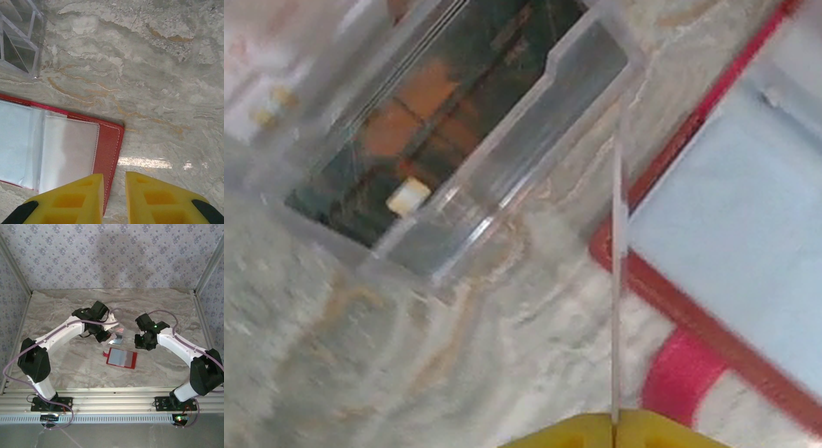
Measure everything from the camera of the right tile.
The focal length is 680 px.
How far is pixel (320, 254) from me, looking through this camera? Answer: Approx. 23.3 centimeters
Who's closer to the camera, pixel (306, 420) or pixel (372, 249)? Answer: Pixel (372, 249)
distance pixel (372, 249) and pixel (320, 254) Answer: Approx. 3.5 centimeters
Distance of pixel (311, 44) from the lens? Answer: Approx. 18.1 centimeters
Any idea how far pixel (410, 370) is from pixel (306, 420)? Answer: Approx. 3.9 centimeters
